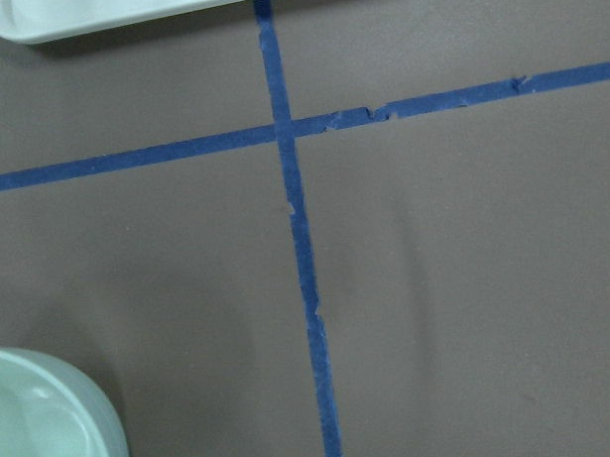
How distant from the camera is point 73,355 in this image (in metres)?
0.267

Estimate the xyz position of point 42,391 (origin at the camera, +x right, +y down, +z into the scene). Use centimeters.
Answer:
(-14.7, 9.1, 25.6)

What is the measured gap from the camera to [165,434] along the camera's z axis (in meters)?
0.263

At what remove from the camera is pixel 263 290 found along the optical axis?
0.852 ft

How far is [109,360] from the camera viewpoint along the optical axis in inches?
10.45

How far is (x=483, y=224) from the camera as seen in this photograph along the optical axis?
0.251 m

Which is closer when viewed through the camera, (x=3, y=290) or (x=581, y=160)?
(x=581, y=160)

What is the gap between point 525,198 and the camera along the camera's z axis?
25.0cm

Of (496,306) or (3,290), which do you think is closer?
(496,306)

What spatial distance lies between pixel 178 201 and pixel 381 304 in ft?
0.425

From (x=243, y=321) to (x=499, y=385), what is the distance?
0.144m

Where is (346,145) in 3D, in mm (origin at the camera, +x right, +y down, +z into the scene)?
(23, -47, 257)

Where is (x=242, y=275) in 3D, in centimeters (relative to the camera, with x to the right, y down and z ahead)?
(-3.6, 2.6, 26.1)

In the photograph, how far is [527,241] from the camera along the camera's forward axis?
25.0 cm

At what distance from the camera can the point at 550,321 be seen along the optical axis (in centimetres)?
24.8

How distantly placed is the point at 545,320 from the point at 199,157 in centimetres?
21.1

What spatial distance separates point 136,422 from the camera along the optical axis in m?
0.264

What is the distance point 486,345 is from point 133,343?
0.198m

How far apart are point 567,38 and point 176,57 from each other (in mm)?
219

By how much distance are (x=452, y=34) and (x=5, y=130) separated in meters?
0.267
